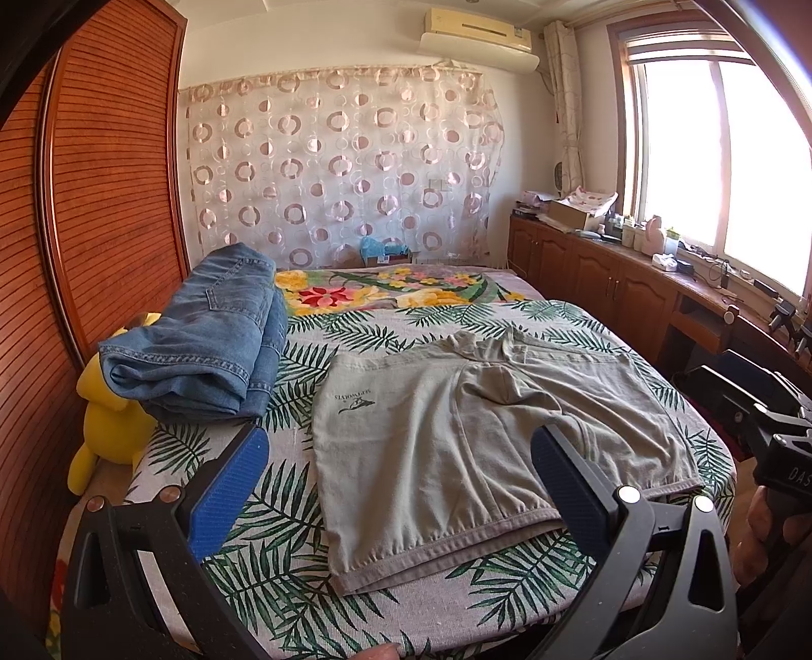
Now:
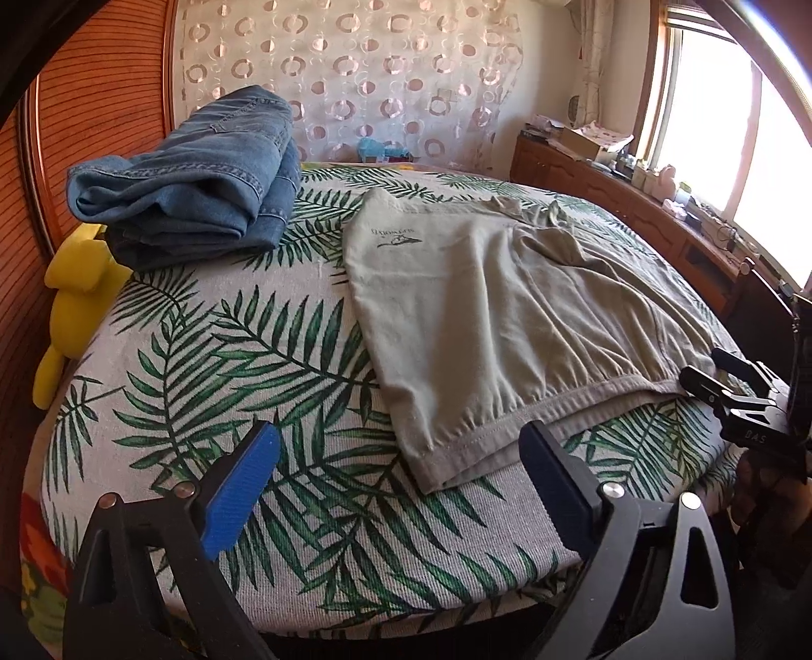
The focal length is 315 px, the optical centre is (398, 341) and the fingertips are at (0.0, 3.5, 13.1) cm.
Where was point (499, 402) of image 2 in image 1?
[400, 543]
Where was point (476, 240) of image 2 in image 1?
[419, 397]
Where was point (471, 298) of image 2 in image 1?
[399, 460]
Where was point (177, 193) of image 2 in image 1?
[185, 382]
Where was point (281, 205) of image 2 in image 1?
[266, 377]
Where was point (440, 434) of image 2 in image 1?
[354, 563]
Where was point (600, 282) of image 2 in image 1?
[531, 416]
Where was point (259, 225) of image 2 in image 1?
[249, 399]
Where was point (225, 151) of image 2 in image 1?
[215, 341]
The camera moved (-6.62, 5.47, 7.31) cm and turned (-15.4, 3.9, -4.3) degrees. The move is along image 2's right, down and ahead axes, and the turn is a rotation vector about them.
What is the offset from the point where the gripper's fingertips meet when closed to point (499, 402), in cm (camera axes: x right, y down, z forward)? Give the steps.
Same point in image 1: (400, 543)
Lens distortion: significant, but it mostly cancels in the depth
Without the rotation = (400, 543) rotated by (15.4, -3.9, 4.3) degrees = (369, 438)
Parallax in x = 369 − 499 = -130 px
Pixels from centre = 369 − 398 = -29 px
Depth = (focal length × move right − pixels from centre × move ahead) / parallax = (315 × (-6.62) − (-29) × 7.31) / (-130) = (-2085.3 − (-211.99)) / (-130) = -1873.31 / (-130) = 14.4 cm
Right of the camera ≈ 4.9 cm
Down from the camera ≈ 2.9 cm
From the fingertips = (right, down, depth) − fingertips = (4.9, 2.9, 14.4) − (0.0, 3.5, 13.1) = (4.9, -0.6, 1.3) cm
Between the fingers? maybe
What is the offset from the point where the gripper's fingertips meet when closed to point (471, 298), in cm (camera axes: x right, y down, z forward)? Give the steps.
Same point in image 1: (399, 460)
Lens distortion: small
Without the rotation = (399, 460) rotated by (15.4, -3.9, 4.3) degrees = (373, 369)
Parallax in x = 373 − 471 = -98 px
Pixels from centre = 373 − 398 = -25 px
Depth = (focal length × move right − pixels from centre × move ahead) / parallax = (315 × (-6.62) − (-25) × 7.31) / (-98) = (-2085.3 − (-182.75)) / (-98) = -1902.55 / (-98) = 19.4 cm
Right of the camera ≈ 4.6 cm
Down from the camera ≈ -2.8 cm
From the fingertips = (right, down, depth) − fingertips = (4.6, -2.8, 19.4) − (0.0, 3.5, 13.1) = (4.6, -6.3, 6.3) cm
Between the fingers? no
